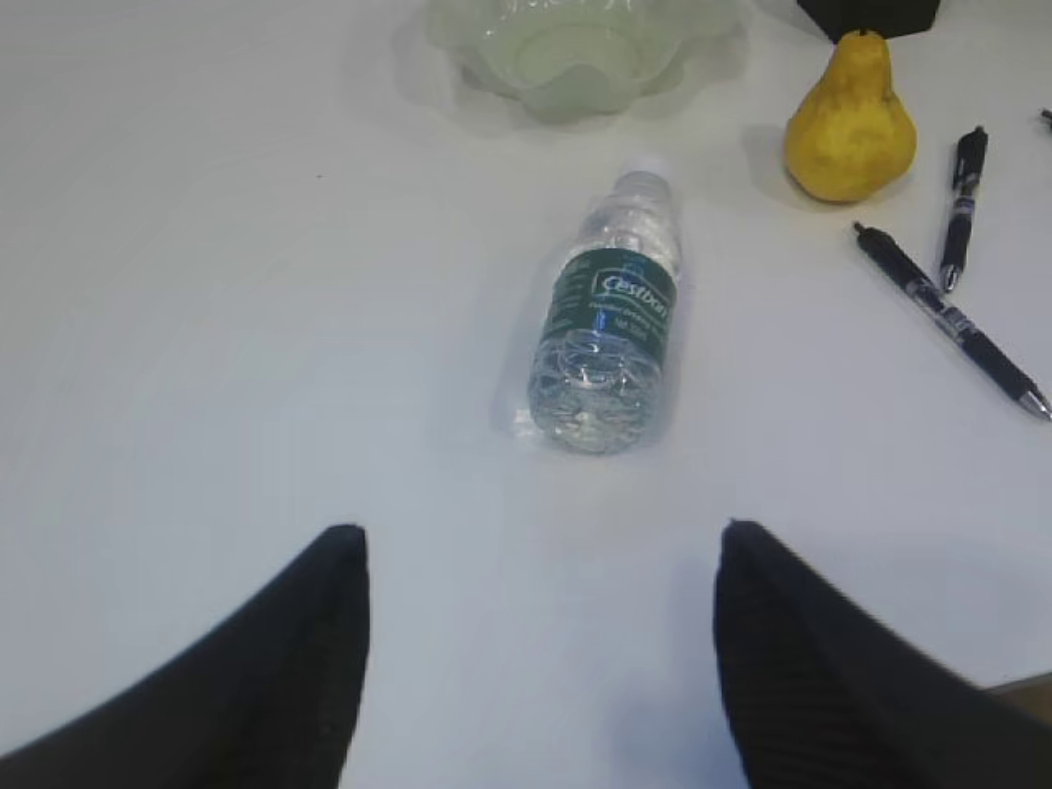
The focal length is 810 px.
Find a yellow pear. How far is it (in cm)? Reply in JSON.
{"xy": [852, 132], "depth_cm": 44.0}
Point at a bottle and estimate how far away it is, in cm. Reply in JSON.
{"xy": [600, 352], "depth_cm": 35.3}
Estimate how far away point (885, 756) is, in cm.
6.6
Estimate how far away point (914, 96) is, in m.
0.540
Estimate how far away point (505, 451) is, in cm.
39.2
